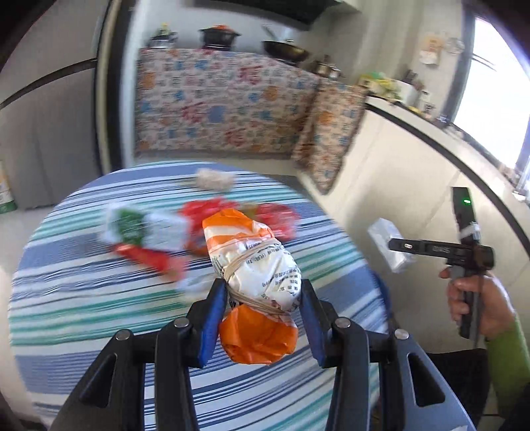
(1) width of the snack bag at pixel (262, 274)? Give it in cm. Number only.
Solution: 4
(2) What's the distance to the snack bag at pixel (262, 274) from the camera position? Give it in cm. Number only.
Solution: 11
